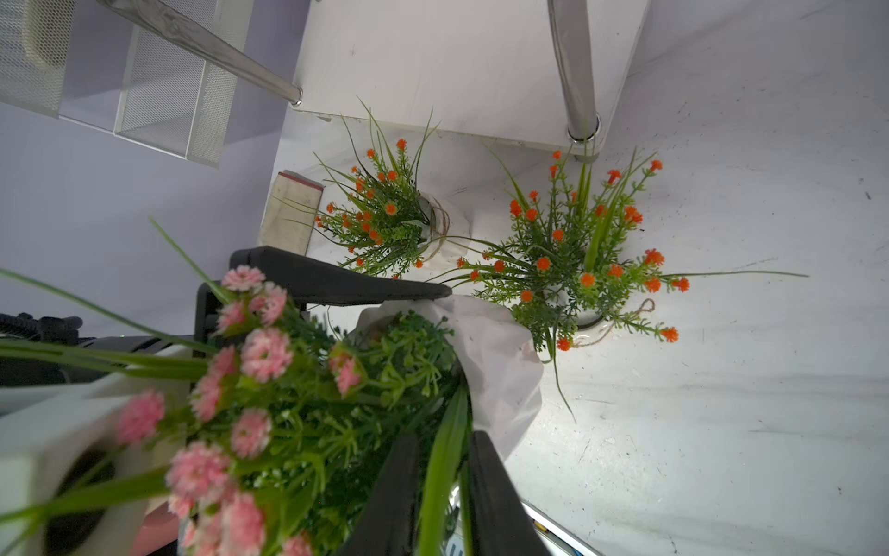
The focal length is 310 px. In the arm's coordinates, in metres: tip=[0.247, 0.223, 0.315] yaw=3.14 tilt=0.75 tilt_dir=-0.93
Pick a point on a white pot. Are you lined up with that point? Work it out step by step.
White pot: pixel (449, 223)
Where the gripper would land if lowered vertically: (441, 449)
Error right in the picture ~ -0.119 m, after correcting for the viewing angle (in raw pixels, the point is right of the landing spot)
Error up in the picture ~ 0.135 m
Picture right, in the arm's axes = (cos(yaw), sin(yaw)) = (cos(3.14), sin(3.14)) = (-1.000, 0.002)
Picture up, in the arm's axes = (-sin(yaw), cos(yaw)) = (-0.002, -1.000)
Move = error right * picture right + error up * picture up = -0.119 * (-1.000, 0.002) + 0.135 * (-0.002, -1.000) = (0.119, -0.135) m
New position = tip + move = (0.247, 0.223) + (0.119, -0.135) = (0.366, 0.088) m
Distance to move = sqrt(0.119**2 + (-0.135)**2) = 0.180 m
Lined up (within 0.02 m)? 0.180 >= 0.02, so no
